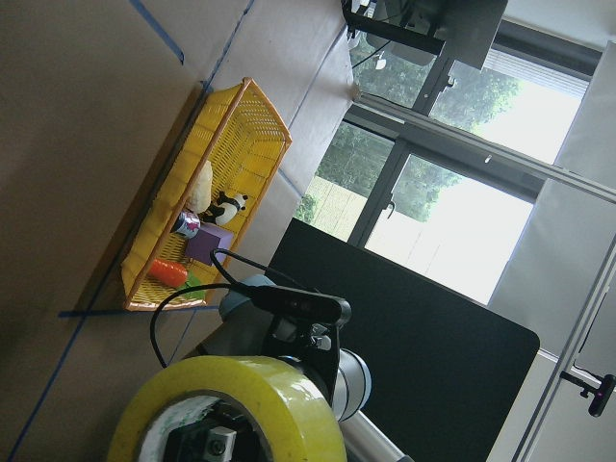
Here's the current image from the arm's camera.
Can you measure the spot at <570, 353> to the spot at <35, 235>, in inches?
Roughly 54.4 inches.
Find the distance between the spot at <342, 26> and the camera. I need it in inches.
Roughly 44.7 inches.
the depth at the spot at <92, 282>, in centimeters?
Roughly 66.0 centimeters.
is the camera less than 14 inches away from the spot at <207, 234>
Nope.
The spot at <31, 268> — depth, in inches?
Roughly 21.2 inches.
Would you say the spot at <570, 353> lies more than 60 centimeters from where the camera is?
Yep.
